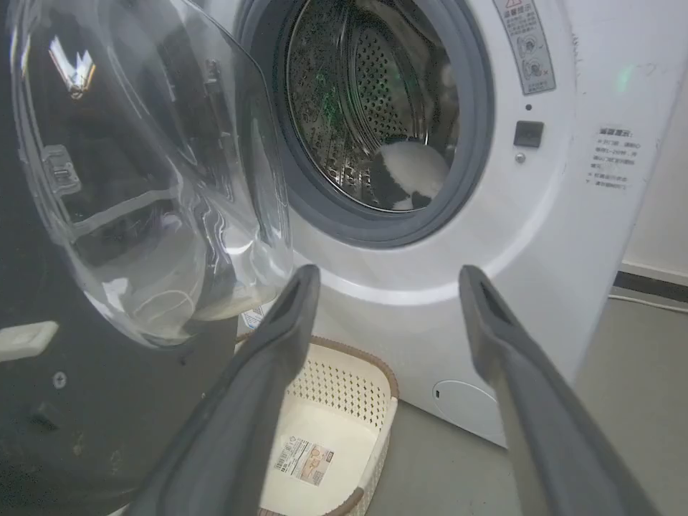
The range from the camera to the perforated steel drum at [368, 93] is 73.2 centimetres.
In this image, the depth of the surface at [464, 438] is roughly 54.8 centimetres.
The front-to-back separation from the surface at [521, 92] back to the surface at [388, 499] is 22.1 centimetres.
